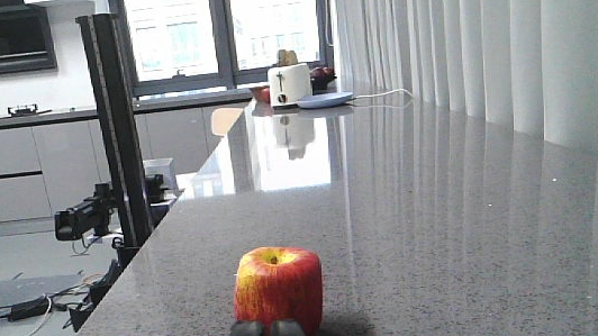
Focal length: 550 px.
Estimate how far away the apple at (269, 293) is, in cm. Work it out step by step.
Actual size ≈ 6.0 cm
Endpoints: (235, 293), (322, 293)
Apparent size = 322 − 235 = 87 px
Distance = focal length × actual size / apparent size = 550 × 6.0 / 87 = 37.9 cm
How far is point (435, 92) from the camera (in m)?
1.837
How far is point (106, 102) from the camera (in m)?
2.099
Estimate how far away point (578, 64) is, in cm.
89.7
